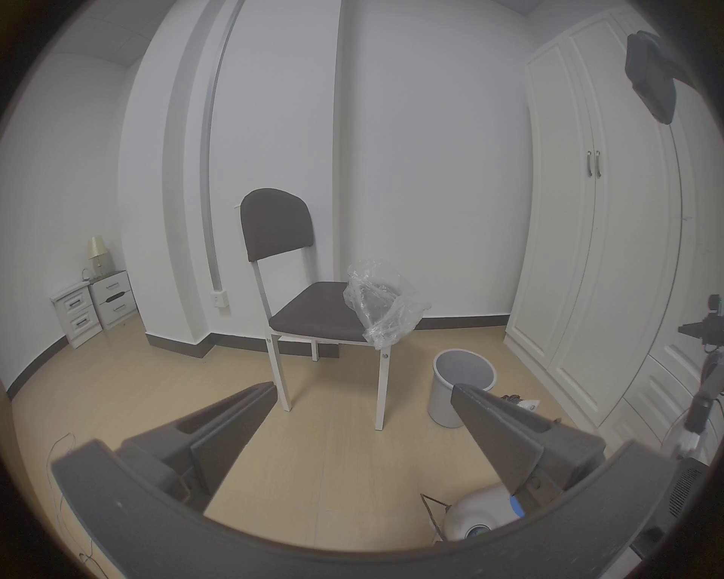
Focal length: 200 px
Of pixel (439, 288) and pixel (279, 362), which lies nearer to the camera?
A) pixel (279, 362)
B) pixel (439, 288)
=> A
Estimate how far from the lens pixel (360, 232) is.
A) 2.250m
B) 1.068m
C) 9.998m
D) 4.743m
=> B
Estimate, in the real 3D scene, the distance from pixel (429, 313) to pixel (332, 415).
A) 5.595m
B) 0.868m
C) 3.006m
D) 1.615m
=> B
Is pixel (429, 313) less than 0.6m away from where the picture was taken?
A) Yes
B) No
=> B
